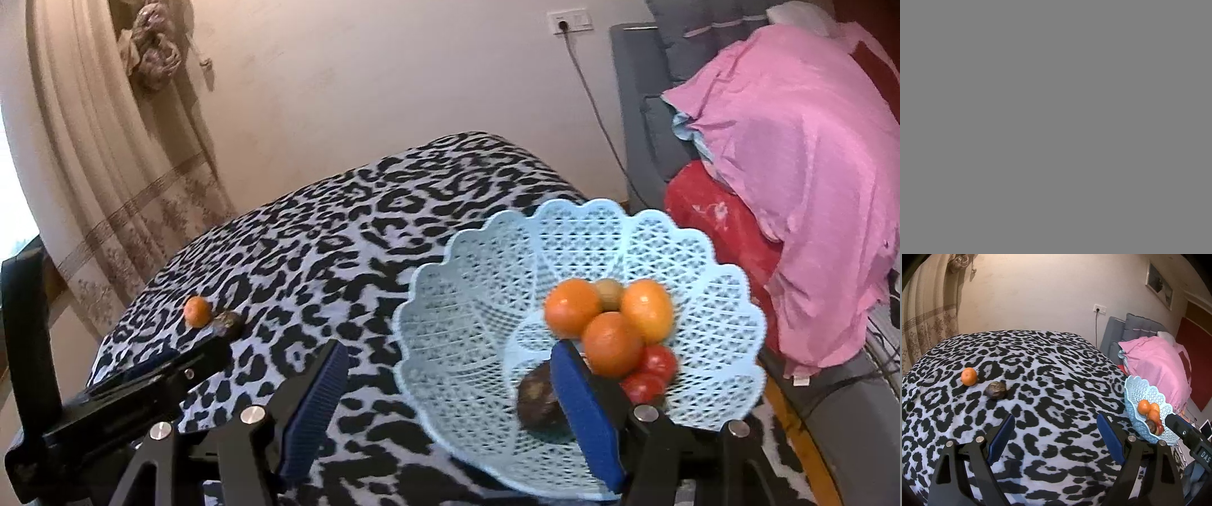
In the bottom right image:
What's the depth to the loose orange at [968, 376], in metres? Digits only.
0.20
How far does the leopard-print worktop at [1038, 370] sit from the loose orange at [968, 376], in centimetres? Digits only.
17
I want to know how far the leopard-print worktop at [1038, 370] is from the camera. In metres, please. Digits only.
0.30
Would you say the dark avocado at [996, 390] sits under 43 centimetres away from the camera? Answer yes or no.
yes
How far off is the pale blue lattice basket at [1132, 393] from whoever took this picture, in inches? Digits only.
11
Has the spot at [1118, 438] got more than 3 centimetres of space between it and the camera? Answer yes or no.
yes
